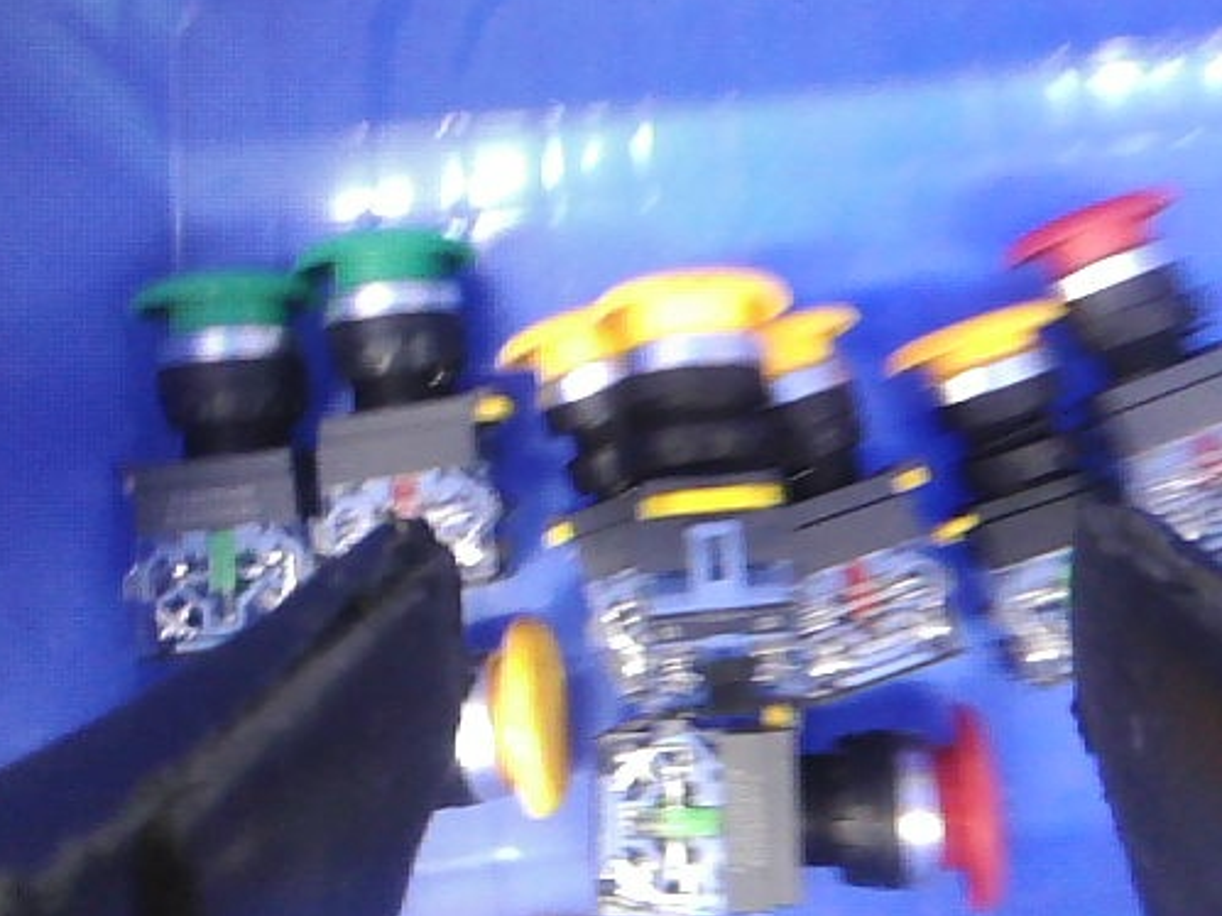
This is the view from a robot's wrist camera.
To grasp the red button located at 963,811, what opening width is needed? roughly 1.3 cm
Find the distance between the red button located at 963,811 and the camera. Maybe 22.9 cm.
